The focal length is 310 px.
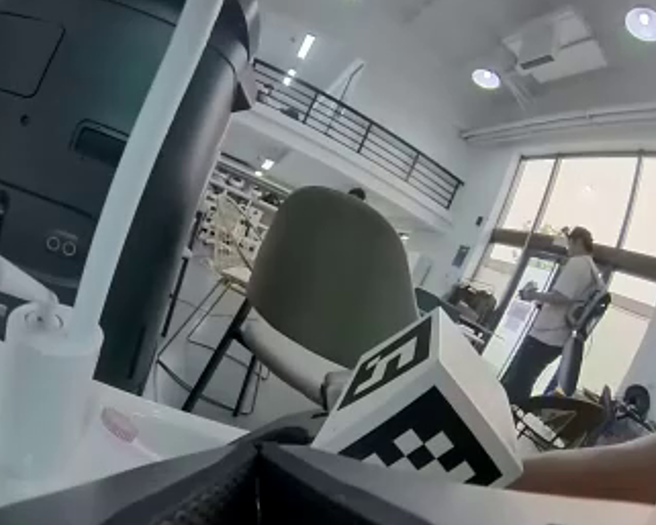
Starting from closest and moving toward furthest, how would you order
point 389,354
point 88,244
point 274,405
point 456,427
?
point 456,427 < point 389,354 < point 88,244 < point 274,405

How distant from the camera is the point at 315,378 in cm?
65.0

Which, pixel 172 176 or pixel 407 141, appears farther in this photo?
pixel 407 141

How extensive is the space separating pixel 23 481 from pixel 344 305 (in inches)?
19.07

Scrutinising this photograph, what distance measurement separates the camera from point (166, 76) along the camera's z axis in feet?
0.379

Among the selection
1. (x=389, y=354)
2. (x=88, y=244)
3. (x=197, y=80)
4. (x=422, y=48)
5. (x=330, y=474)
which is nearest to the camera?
(x=330, y=474)

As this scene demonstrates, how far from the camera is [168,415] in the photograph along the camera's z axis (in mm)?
217

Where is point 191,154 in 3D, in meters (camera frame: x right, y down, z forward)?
(-0.209, -0.177, 0.445)

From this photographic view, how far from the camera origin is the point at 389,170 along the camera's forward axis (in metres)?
5.941

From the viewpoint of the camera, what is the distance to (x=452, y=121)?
19.903ft

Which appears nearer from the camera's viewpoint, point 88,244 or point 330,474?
point 330,474

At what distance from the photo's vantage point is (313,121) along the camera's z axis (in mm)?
5499

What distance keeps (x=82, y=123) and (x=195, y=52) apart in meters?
0.362

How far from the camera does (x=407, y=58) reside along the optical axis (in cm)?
527.7

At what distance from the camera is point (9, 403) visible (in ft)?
0.331

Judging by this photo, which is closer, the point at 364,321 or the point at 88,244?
the point at 88,244

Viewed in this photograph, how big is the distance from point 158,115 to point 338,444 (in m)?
0.160

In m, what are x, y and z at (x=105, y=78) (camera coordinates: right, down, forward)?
(-0.293, -0.271, 0.330)

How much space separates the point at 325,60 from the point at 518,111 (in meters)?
3.627

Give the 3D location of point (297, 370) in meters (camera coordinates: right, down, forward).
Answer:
(-0.063, 0.241, 0.661)

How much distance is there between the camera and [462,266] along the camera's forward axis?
590.7 cm

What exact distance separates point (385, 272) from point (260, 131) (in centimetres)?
528.5

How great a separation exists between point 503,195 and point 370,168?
100.24 inches
